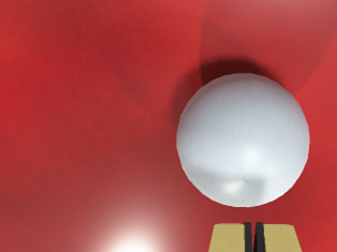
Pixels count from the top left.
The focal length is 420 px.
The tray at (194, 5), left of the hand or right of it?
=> Left, as far as I can tell.
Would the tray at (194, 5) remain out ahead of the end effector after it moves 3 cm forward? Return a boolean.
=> true
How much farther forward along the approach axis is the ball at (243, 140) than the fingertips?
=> Approx. 23 mm.
